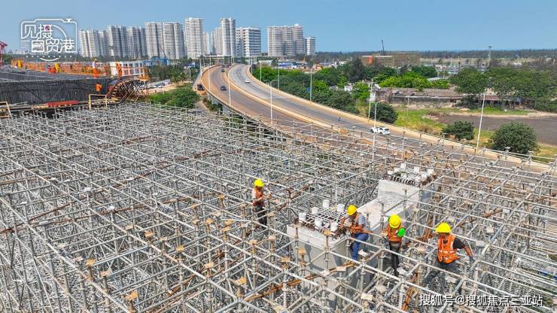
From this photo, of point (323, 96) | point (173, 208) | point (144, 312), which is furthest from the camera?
point (323, 96)

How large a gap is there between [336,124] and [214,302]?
133ft

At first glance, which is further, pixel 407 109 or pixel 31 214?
pixel 407 109

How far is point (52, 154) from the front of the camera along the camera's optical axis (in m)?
17.6

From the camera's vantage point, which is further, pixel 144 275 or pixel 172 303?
pixel 144 275

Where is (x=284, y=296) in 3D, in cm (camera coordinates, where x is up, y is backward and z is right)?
(-293, -753, 12)

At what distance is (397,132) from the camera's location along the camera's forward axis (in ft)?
142

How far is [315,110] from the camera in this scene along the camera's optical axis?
2222 inches

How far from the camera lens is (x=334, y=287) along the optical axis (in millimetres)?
8625

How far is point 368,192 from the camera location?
1648cm

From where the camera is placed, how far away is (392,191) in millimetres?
13453

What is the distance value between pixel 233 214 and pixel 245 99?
5536cm

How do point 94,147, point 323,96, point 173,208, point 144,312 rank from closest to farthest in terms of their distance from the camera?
point 144,312 → point 173,208 → point 94,147 → point 323,96

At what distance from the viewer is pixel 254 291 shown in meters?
7.46

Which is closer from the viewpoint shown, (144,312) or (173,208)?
(144,312)

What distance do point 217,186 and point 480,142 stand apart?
45922mm

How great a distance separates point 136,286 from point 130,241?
2943mm

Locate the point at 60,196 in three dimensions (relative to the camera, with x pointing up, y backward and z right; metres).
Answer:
(-1.35, -12.36, -7.46)

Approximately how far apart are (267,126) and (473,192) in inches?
579

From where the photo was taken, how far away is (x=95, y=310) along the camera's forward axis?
7.67m

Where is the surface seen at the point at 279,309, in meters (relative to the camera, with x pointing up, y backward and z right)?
(-2.87, -6.76, 0.02)

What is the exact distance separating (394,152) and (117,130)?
18019 millimetres

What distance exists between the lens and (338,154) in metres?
18.5
